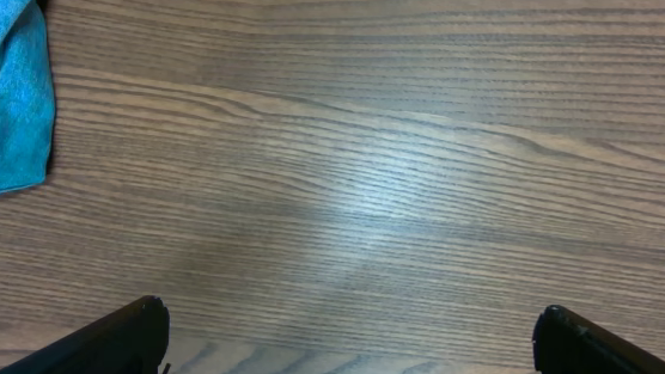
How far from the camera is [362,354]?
249 mm

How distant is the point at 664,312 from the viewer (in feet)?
0.854

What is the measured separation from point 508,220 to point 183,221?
0.216 metres

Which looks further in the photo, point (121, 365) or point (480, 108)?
point (480, 108)

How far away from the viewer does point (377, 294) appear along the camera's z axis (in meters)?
0.253

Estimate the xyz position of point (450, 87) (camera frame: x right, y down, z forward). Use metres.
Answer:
(0.083, -0.070, 0.267)

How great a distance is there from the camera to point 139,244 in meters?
0.249

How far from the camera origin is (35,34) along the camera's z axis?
24.4 centimetres

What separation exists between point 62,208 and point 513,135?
0.982 feet

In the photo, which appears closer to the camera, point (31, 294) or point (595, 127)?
point (31, 294)

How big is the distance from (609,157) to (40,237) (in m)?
0.384

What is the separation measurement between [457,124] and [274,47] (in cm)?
13.6

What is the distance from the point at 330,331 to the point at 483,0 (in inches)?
10.05

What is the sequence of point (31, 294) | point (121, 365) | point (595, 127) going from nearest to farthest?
point (121, 365) → point (31, 294) → point (595, 127)

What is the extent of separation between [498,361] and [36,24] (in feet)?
1.193

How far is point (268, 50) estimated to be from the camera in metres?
0.263

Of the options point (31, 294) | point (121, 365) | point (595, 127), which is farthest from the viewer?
point (595, 127)

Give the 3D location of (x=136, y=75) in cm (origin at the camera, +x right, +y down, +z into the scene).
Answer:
(-12.7, -7.2, 25.7)

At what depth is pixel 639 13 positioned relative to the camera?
0.915 ft

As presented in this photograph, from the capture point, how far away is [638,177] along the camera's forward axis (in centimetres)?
26.8

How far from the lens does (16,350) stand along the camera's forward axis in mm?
241

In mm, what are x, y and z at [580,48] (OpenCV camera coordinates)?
(184, -103, 274)
